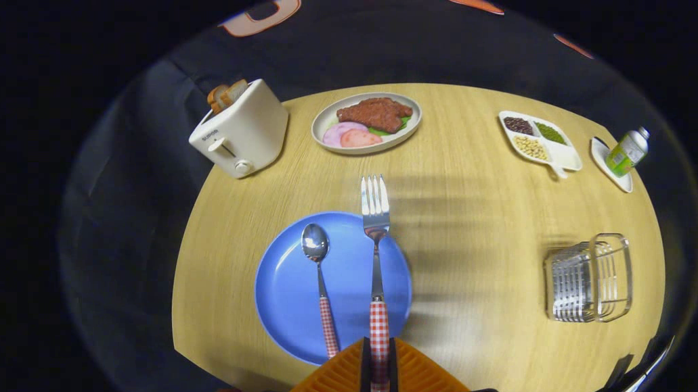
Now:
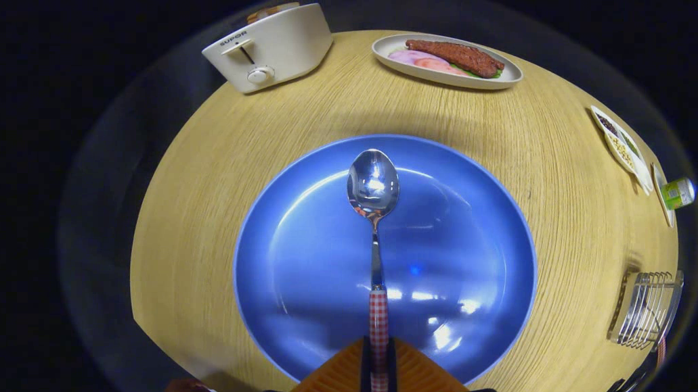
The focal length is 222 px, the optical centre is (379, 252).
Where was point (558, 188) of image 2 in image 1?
[449, 209]
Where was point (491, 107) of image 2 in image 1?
[395, 162]
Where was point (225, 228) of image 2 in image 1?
[246, 276]
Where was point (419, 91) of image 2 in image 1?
[345, 165]
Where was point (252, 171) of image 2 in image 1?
[257, 240]
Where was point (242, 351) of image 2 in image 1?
[268, 354]
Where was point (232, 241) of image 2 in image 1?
[252, 283]
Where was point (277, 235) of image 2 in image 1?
[277, 276]
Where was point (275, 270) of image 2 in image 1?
[279, 295]
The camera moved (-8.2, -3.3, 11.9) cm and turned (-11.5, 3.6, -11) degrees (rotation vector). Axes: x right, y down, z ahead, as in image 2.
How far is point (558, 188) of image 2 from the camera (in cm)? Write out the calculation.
Match in image 1: (449, 209)
Lens distortion: too large to triangulate
Depth by eye ≈ 15.7 cm
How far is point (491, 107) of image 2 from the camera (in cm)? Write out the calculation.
Match in image 1: (395, 162)
Lens distortion: too large to triangulate
Depth by eye ≈ 17.4 cm
